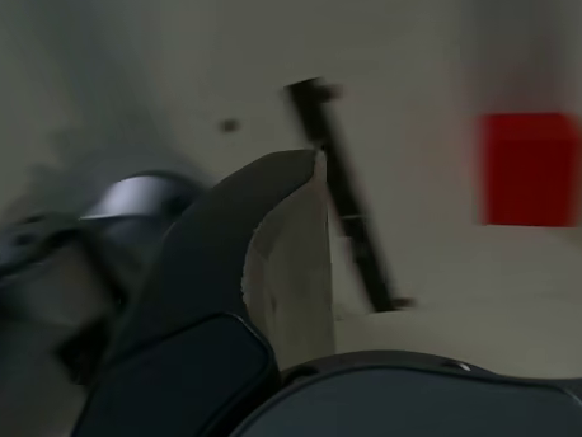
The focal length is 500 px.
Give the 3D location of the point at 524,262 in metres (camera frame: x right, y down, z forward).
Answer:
(0.129, 0.024, 0.266)

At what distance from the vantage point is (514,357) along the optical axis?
0.976ft

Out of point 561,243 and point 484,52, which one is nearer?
point 484,52

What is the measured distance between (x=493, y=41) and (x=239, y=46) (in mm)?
128

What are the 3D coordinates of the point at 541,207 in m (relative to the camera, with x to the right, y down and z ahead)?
(0.108, -0.005, 0.207)

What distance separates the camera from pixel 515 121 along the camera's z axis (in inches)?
8.82

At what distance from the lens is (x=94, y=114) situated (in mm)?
315

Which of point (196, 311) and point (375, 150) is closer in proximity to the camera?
point (196, 311)

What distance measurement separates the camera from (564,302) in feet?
0.89

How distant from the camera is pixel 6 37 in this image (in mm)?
309

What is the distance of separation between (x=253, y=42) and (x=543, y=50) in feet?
0.47

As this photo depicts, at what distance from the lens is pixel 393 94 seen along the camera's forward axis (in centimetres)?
24.7

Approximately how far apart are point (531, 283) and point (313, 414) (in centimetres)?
25.1

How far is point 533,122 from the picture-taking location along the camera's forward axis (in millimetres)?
218

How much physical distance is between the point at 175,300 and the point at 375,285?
0.789 feet

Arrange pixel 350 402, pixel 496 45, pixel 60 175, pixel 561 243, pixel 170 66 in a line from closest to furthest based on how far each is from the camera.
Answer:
pixel 350 402 < pixel 496 45 < pixel 561 243 < pixel 170 66 < pixel 60 175

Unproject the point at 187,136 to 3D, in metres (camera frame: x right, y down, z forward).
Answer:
(-0.062, -0.049, 0.300)

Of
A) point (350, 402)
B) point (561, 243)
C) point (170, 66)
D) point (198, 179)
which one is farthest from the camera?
point (198, 179)

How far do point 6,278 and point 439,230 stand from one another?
0.718 feet

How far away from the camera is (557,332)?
0.28 metres

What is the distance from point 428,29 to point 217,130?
0.427ft

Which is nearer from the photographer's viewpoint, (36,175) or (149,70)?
(149,70)

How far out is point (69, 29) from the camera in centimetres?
29.2
